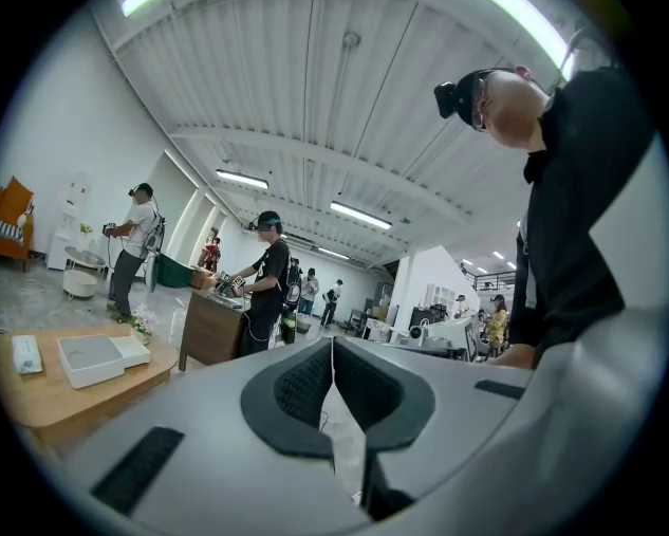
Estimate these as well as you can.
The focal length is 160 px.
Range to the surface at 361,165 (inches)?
Looks like 75.4 inches.

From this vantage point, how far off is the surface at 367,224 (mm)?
It's roughly 3740 millimeters from the lens.

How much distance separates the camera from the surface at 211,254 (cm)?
Maybe 416.3 centimeters.

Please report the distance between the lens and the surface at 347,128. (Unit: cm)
The depth is 150.8 centimeters.

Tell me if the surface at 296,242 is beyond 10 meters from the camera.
nope

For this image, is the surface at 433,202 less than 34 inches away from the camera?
nope

